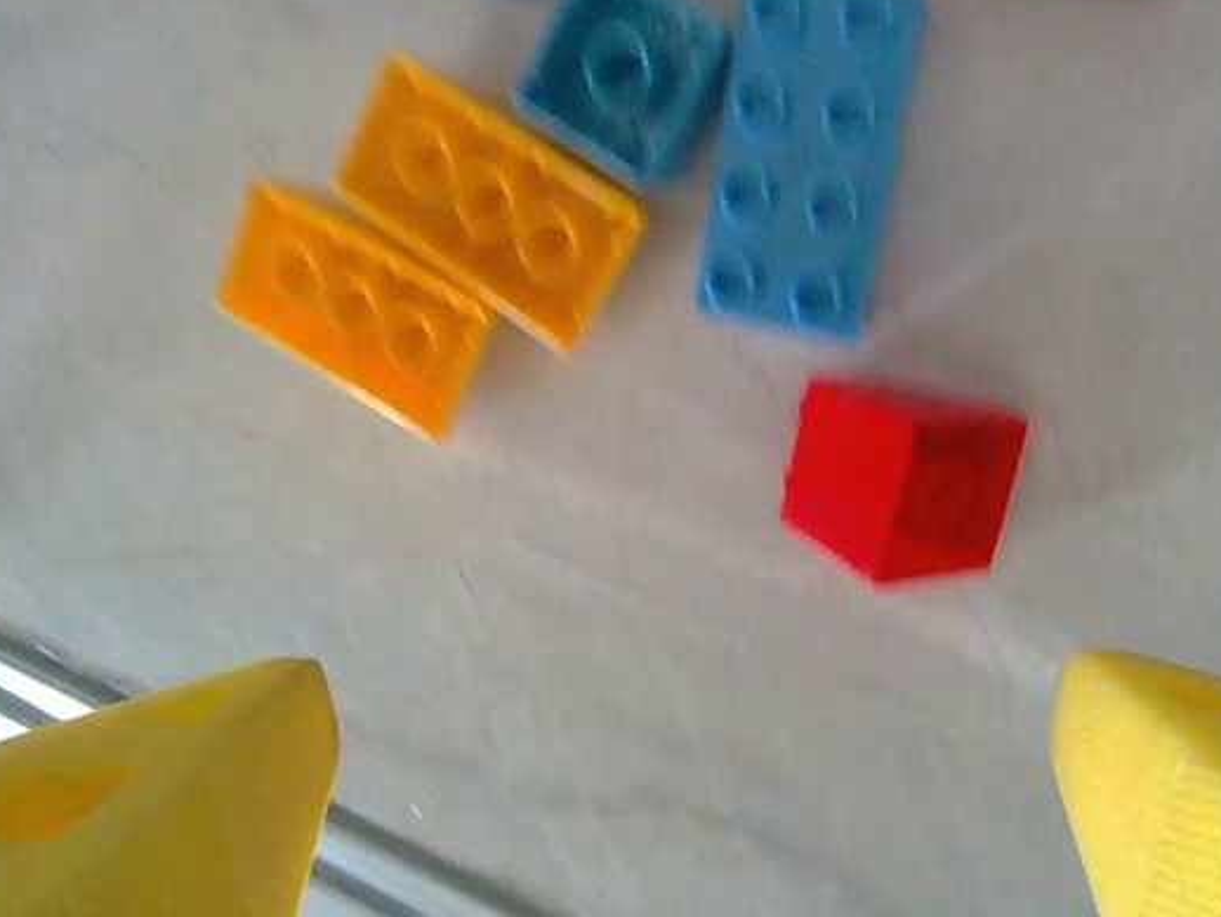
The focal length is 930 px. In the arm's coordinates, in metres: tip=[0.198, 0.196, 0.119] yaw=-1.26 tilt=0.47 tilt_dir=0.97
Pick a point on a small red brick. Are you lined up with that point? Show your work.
Small red brick: at (901, 477)
Spot straight below the gripper: (821, 499)
Gap right in the image ≈ 0.015 m
Gap up in the image ≈ 0.008 m
Image right, in the arm's axes = (cos(yaw), sin(yaw)) = (cos(-1.26), sin(-1.26)) = (0.306, -0.952)
Image up, in the arm's axes = (-sin(yaw), cos(yaw)) = (0.952, 0.306)
Move = gap right × image right + gap up × image up = 0.015 × (0.306, -0.952) + 0.008 × (0.952, 0.306) = (0.012, -0.012) m
New position = tip + move = (0.198, 0.196) + (0.012, -0.012) = (0.210, 0.184) m
Distance to move = √(0.012² + (-0.012)²) = 0.017 m
Lined up (within 0.02 m)? 0.017 < 0.02, so yes
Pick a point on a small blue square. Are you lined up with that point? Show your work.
Small blue square: at (621, 62)
Spot straight below the gripper: (821, 499)
Gap right in the image ≈ -0.038 m
Gap up in the image ≈ 0.084 m
Image right, in the arm's axes = (cos(yaw), sin(yaw)) = (cos(-1.26), sin(-1.26)) = (0.306, -0.952)
Image up, in the arm's axes = (-sin(yaw), cos(yaw)) = (0.952, 0.306)
Move = gap right × image right + gap up × image up = -0.038 × (0.306, -0.952) + 0.084 × (0.952, 0.306) = (0.068, 0.062) m
New position = tip + move = (0.198, 0.196) + (0.068, 0.062) = (0.266, 0.258) m
Distance to move = √(0.068² + 0.062²) = 0.092 m
Lined up (within 0.02 m)? 0.092 ≥ 0.02, so no
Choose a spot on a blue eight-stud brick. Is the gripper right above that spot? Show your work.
Blue eight-stud brick: at (809, 152)
Spot straight below the gripper: (821, 499)
Gap right in the image ≈ -0.001 m
Gap up in the image ≈ 0.064 m
Image right, in the arm's axes = (cos(yaw), sin(yaw)) = (cos(-1.26), sin(-1.26)) = (0.306, -0.952)
Image up, in the arm's axes = (-sin(yaw), cos(yaw)) = (0.952, 0.306)
Move = gap right × image right + gap up × image up = -0.001 × (0.306, -0.952) + 0.064 × (0.952, 0.306) = (0.061, 0.021) m
New position = tip + move = (0.198, 0.196) + (0.061, 0.021) = (0.259, 0.217) m
Distance to move = √(0.061² + 0.021²) = 0.065 m
Lined up (within 0.02 m)? 0.065 ≥ 0.02, so no
